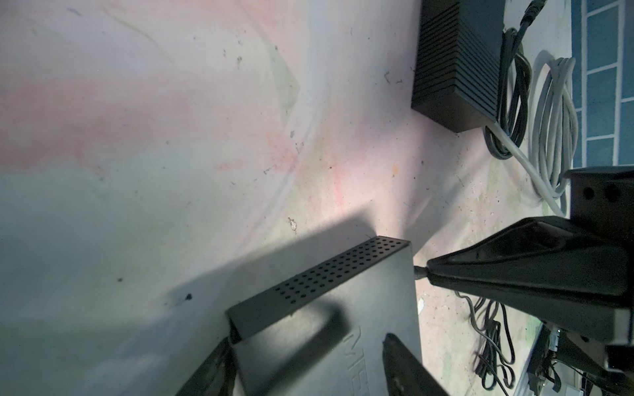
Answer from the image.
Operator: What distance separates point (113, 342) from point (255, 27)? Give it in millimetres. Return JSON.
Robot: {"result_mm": 127}
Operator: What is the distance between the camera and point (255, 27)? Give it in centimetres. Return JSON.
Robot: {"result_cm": 9.6}
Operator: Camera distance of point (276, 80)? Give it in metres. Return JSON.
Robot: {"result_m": 0.103}
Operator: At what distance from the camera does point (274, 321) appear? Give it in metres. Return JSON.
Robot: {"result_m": 0.081}
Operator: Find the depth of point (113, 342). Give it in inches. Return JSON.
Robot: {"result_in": 3.1}
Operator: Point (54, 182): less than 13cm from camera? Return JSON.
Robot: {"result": true}
